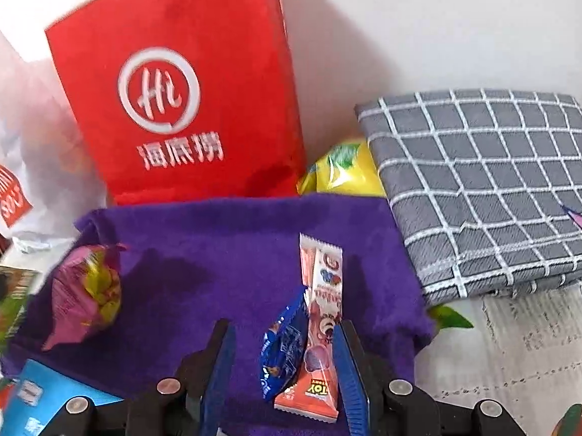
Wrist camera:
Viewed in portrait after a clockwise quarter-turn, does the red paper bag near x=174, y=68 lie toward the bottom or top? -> top
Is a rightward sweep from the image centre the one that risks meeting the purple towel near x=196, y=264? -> no
